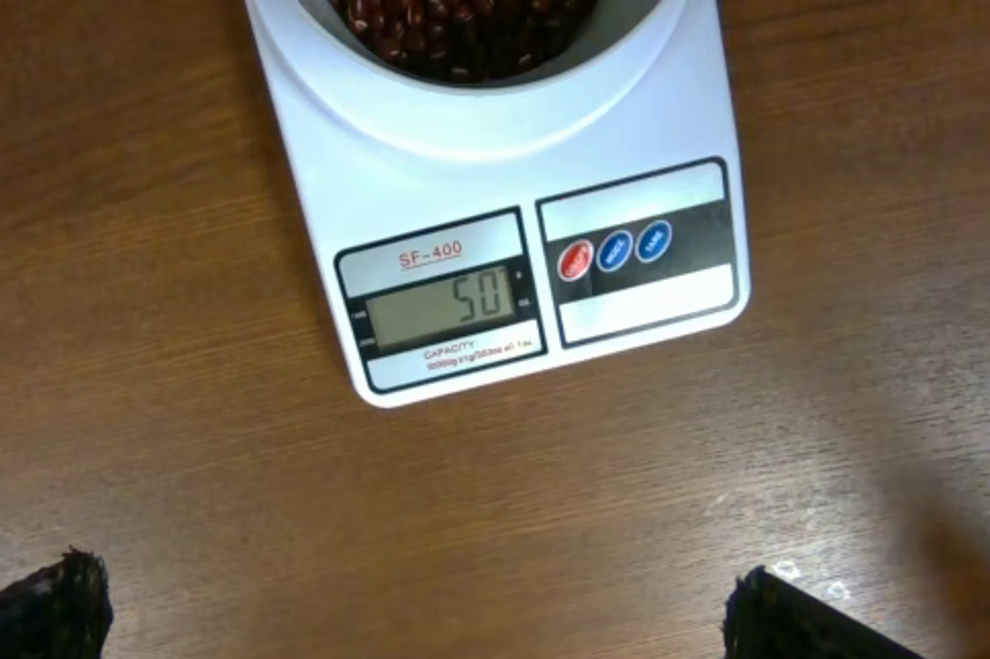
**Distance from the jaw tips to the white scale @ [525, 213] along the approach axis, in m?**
~0.163 m

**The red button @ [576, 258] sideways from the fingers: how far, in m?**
right: 0.053 m

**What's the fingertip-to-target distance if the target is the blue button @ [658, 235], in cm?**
~18.4 cm

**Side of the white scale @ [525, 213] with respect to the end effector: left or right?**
right

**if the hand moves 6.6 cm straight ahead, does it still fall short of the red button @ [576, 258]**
yes

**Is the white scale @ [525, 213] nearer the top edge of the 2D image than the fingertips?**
yes

